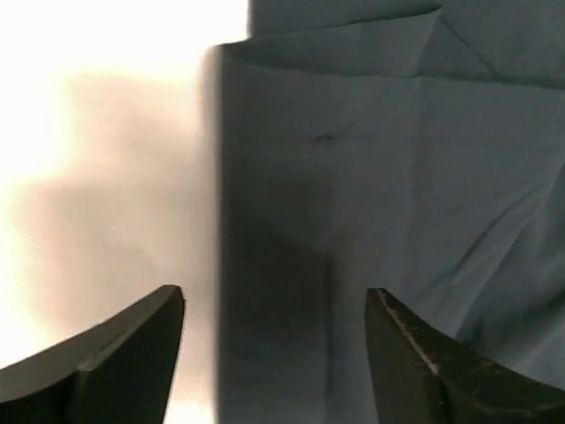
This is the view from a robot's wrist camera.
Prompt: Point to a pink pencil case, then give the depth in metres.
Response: I don't see a pink pencil case.

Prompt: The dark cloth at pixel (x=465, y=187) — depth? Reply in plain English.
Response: Roughly 0.186 metres from the viewpoint.

